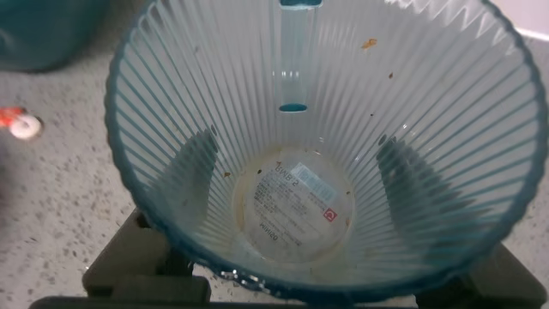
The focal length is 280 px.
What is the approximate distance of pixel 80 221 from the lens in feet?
0.559

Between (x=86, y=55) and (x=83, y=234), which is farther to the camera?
(x=86, y=55)

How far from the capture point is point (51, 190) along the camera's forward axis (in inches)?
6.89

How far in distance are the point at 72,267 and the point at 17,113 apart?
0.374 ft

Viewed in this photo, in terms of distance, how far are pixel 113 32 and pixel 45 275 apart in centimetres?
18.6

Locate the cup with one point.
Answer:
[317, 146]

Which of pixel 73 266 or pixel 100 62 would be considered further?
pixel 100 62

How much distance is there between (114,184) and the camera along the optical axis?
0.599ft

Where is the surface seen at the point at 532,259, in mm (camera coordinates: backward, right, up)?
(-204, 192, -76)

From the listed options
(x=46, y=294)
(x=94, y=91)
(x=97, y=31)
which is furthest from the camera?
(x=97, y=31)

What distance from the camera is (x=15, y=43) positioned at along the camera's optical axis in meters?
0.164

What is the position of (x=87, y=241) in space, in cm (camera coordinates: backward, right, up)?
(-16.7, -11.2, -5.1)

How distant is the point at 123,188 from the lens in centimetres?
18.2

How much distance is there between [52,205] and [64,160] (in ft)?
0.100

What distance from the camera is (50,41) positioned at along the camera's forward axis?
0.178m

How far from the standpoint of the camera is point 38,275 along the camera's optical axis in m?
0.157

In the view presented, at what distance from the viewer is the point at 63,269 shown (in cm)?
15.9

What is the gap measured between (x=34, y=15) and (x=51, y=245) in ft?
0.431
